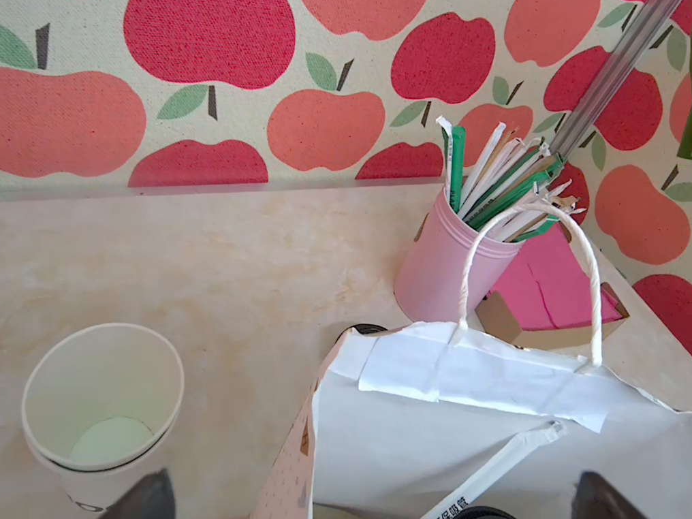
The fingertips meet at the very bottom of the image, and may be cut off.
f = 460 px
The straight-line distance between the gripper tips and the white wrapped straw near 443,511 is 0.245 metres.
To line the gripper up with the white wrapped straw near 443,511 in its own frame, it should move 0.047 metres right and 0.203 metres down.
